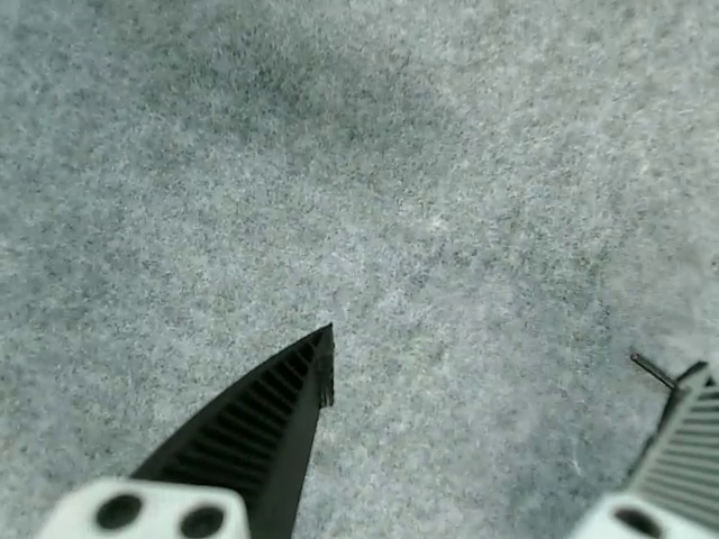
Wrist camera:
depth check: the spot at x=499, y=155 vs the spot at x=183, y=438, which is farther The spot at x=499, y=155.
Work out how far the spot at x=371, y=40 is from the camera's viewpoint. 188 millimetres.
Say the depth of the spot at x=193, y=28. 189 millimetres.
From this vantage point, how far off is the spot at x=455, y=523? 203 millimetres.
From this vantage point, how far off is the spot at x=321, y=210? 194 millimetres.
